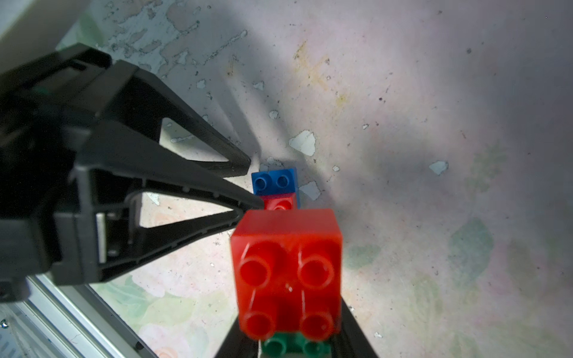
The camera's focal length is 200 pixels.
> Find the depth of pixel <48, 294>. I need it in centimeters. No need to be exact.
21 cm
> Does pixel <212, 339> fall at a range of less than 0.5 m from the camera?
yes
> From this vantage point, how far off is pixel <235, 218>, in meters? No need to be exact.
0.12 m
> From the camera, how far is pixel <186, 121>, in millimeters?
122 mm
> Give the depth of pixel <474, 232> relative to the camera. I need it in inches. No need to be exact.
6 in
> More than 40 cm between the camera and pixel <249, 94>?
no
